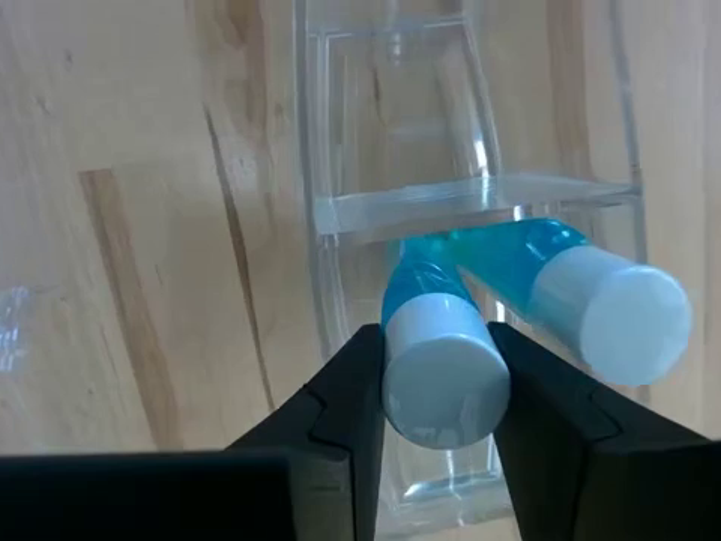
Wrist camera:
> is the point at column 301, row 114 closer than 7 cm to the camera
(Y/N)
N
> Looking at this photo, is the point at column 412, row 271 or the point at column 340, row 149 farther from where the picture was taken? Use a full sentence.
Ranking the point at column 412, row 271 and the point at column 340, row 149 by depth, the farther comes out as the point at column 340, row 149.
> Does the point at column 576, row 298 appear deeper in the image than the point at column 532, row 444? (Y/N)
Y
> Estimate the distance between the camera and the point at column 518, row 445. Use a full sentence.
The point at column 518, row 445 appears at a camera distance of 8.1 cm.
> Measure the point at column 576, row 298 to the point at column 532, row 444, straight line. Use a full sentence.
From the point at column 576, row 298 to the point at column 532, row 444 it is 3.5 cm.
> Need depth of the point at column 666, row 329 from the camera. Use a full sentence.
The distance from the camera to the point at column 666, row 329 is 9.4 cm.
